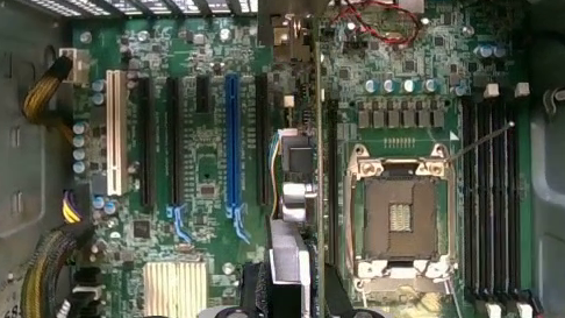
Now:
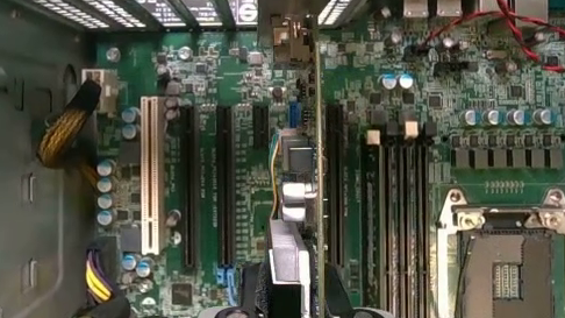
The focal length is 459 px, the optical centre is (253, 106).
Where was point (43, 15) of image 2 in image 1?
[26, 5]
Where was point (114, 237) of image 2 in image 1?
[88, 183]
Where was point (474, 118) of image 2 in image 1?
[373, 86]
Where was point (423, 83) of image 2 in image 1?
[334, 59]
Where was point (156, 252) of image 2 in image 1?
[119, 193]
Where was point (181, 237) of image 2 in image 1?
[140, 183]
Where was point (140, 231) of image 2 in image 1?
[106, 177]
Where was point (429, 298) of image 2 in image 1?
[338, 232]
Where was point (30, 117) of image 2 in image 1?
[17, 83]
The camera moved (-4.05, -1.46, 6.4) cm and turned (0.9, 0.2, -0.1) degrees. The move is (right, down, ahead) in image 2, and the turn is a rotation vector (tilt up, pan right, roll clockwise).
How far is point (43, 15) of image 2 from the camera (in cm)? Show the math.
In image 1: (26, 5)
Lens distortion: small
Without the rotation = (26, 5) rotated by (-0.9, -0.2, 0.1) degrees = (25, 12)
Parallax in x = 25 - 43 = -18 px
Pixels from centre = 25 - 253 = -228 px
Depth = (focal length * move right - pixels from centre * move ahead) / parallax = (459 * (-4.05) - (-228) * 6.4) / (-18) = (-1858.95 - (-1459.2)) / (-18) = -399.75 / (-18) = 22.2 cm
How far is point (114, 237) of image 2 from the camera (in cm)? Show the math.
In image 1: (88, 183)
Lens distortion: small
Without the rotation = (88, 183) rotated by (-0.9, -0.2, 0.1) degrees = (86, 190)
Parallax in y = 190 - 237 = -47 px
Pixels from centre = 190 - 106 = 84 px
Depth = (focal length * move down - pixels from centre * move ahead) / parallax = (459 * (-1.46) - 84 * 6.4) / (-47) = (-670.14 - 537.6) / (-47) = -1207.74 / (-47) = 25.7 cm
